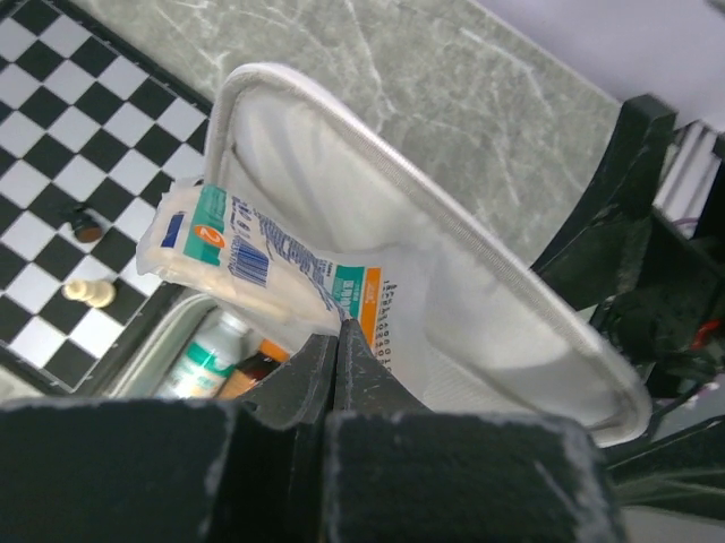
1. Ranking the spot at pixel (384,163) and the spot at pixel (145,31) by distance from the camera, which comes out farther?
Comparing how far the spot at pixel (384,163) and the spot at pixel (145,31) are from the camera, the farther is the spot at pixel (145,31).
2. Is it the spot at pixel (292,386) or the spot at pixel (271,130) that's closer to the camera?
Looking at the spot at pixel (292,386) and the spot at pixel (271,130), the camera sits closer to the spot at pixel (292,386).
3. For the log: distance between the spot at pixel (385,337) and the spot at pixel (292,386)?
The distance separating the spot at pixel (385,337) and the spot at pixel (292,386) is roughly 95mm.
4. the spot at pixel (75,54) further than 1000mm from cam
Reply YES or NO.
NO
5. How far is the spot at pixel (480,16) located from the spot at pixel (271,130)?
The distance from the spot at pixel (480,16) to the spot at pixel (271,130) is 458mm.
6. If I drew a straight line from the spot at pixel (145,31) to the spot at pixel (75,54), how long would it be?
Straight-line distance, the spot at pixel (145,31) to the spot at pixel (75,54): 77mm.
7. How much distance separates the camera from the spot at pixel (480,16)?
The spot at pixel (480,16) has a depth from the camera of 540mm.
